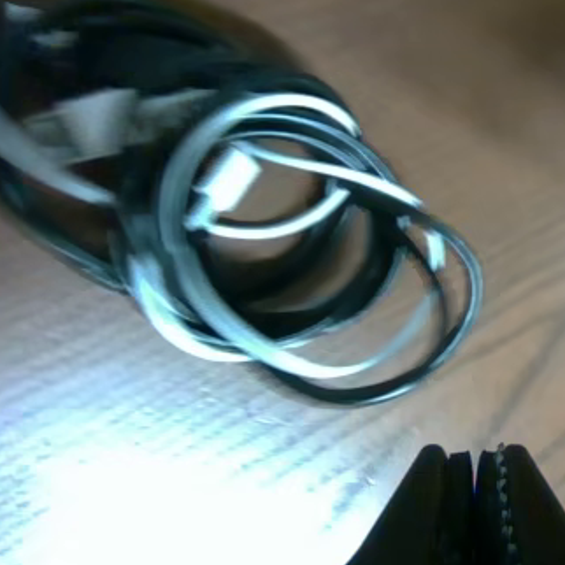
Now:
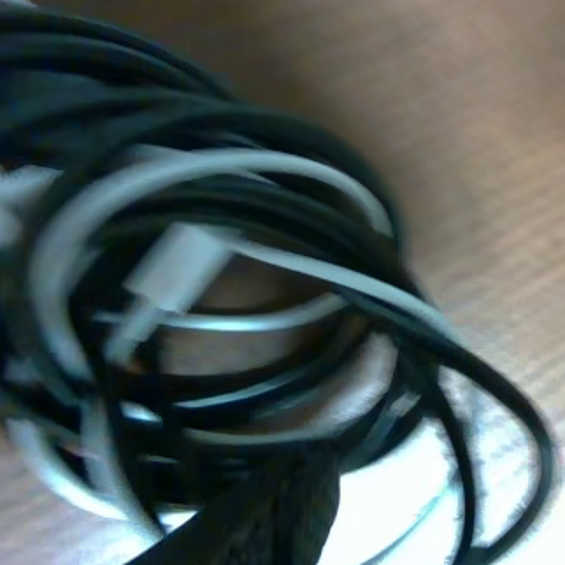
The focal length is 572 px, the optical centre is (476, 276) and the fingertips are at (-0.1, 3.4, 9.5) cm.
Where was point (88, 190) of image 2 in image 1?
[214, 112]
